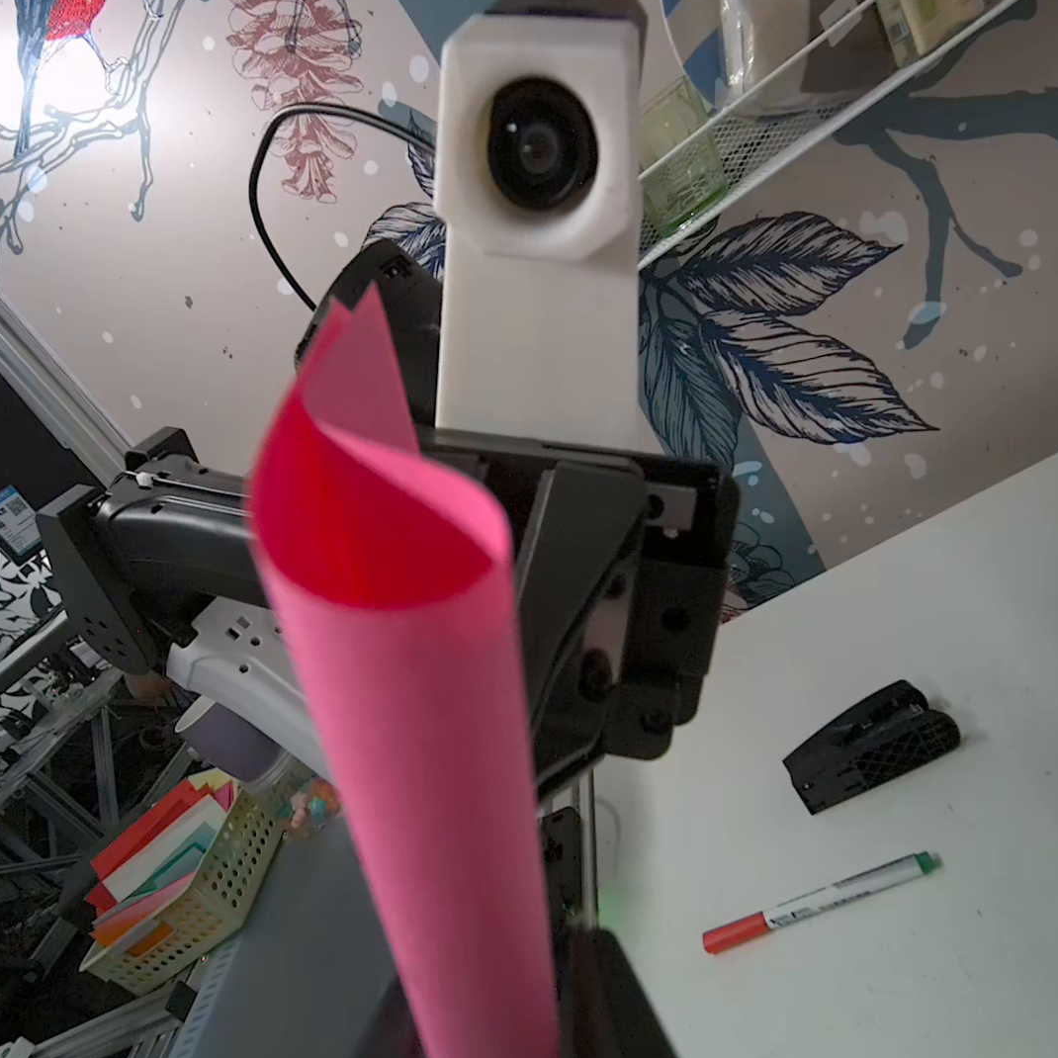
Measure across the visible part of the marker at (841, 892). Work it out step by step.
True size ≈ 14.4 cm
Opposite edges: (704, 945), (934, 857)
Apparent size = √((934 - 704)² + (945 - 857)²) = 246 px
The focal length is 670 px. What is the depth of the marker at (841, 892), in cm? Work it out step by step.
Distance from the camera = focal length × true size / apparent size = 670 × 14.4 / 246 = 39.2 cm
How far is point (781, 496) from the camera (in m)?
0.691
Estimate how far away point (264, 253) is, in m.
0.632
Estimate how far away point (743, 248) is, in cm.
59.8
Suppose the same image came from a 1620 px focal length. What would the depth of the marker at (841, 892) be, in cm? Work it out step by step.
Distance from the camera = focal length × true size / apparent size = 1620 × 14.4 / 246 = 94.8 cm
